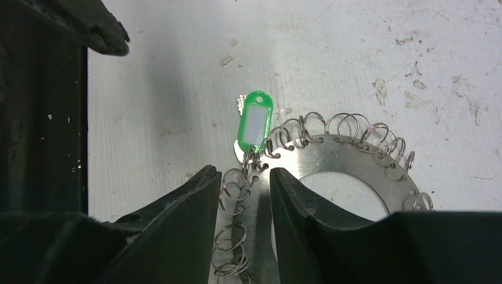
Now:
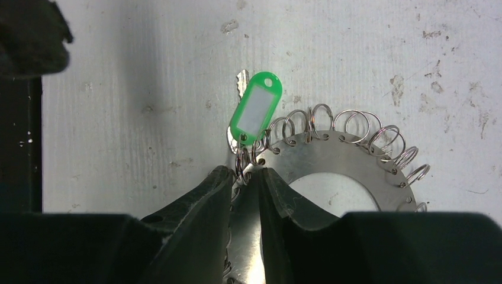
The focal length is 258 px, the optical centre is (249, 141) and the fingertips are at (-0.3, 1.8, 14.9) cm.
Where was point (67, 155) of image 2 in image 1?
[106, 175]
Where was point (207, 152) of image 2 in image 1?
[216, 163]
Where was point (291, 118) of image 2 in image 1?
[285, 126]
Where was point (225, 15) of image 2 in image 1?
[222, 52]
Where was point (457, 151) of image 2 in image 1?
[454, 140]
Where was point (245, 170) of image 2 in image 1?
[252, 174]
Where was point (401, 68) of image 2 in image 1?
[380, 73]
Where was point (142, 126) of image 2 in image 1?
[162, 147]
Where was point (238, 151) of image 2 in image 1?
[244, 158]
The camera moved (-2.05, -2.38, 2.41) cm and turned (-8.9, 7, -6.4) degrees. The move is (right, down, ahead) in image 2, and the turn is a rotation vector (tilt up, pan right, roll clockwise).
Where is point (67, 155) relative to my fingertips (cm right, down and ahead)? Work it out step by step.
Same point in image 1: (106, 175)
Lens distortion: small
Without the rotation = (106, 175) rotated by (8.9, -7, 6.4) degrees = (61, 117)
Parallax in y = 117 - 155 = -38 px
Pixels from centre = 117 - 141 = -24 px
Depth = (focal length * move down - pixels from centre * move ahead) / parallax = (258 * (-2.38) - (-24) * 2.41) / (-38) = (-614.04 - (-57.84)) / (-38) = -556.2 / (-38) = 14.6 cm
Right of the camera = (x - centre x) * depth / focal length = (67 - 249) * 14.6 / 258 = -10.3 cm
Down from the camera = (y - centre y) * depth / focal length = (155 - 141) * 14.6 / 258 = 0.8 cm
From the fingertips = (right, down, depth) - fingertips = (-10.3, 0.8, 14.6) - (-0.3, 1.8, 14.9) = (-10.0, -1.0, -0.3) cm
Between the fingers? no
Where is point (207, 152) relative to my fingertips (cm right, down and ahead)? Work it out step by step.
Same point in image 1: (216, 163)
Lens distortion: small
Without the rotation = (216, 163) rotated by (8.9, -7, 6.4) degrees = (183, 117)
Parallax in y = 117 - 152 = -35 px
Pixels from centre = 117 - 141 = -24 px
Depth = (focal length * move down - pixels from centre * move ahead) / parallax = (258 * (-2.38) - (-24) * 2.41) / (-35) = (-614.04 - (-57.84)) / (-35) = -556.2 / (-35) = 15.9 cm
Right of the camera = (x - centre x) * depth / focal length = (207 - 249) * 15.9 / 258 = -2.6 cm
Down from the camera = (y - centre y) * depth / focal length = (152 - 141) * 15.9 / 258 = 0.7 cm
From the fingertips = (right, down, depth) - fingertips = (-2.6, 0.7, 15.9) - (-0.3, 1.8, 14.9) = (-2.3, -1.1, 1.0) cm
Between the fingers? maybe
